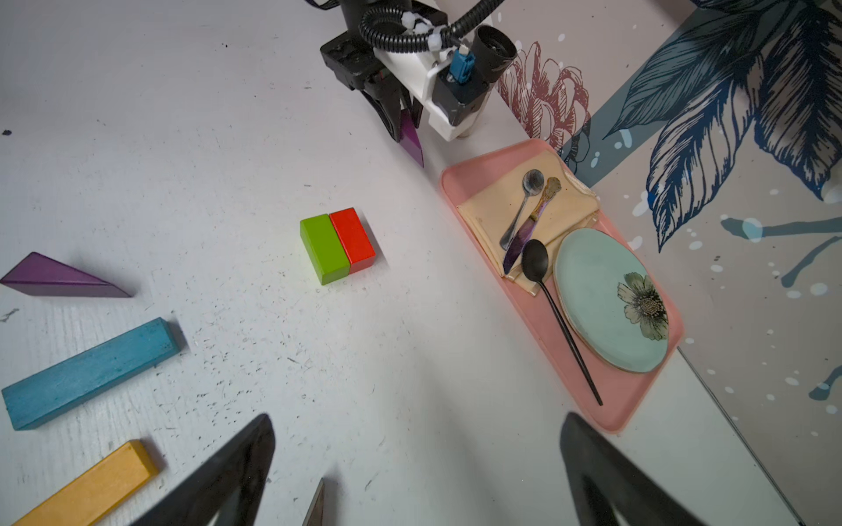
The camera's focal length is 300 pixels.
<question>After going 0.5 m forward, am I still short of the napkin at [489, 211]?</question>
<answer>Nope.</answer>
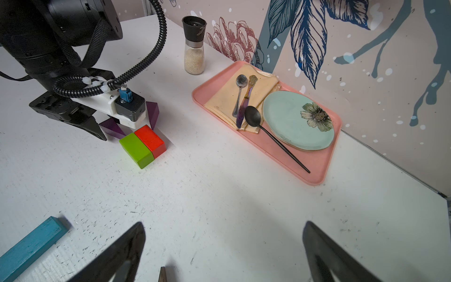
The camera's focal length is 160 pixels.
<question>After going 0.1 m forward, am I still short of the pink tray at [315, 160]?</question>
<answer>Yep.</answer>
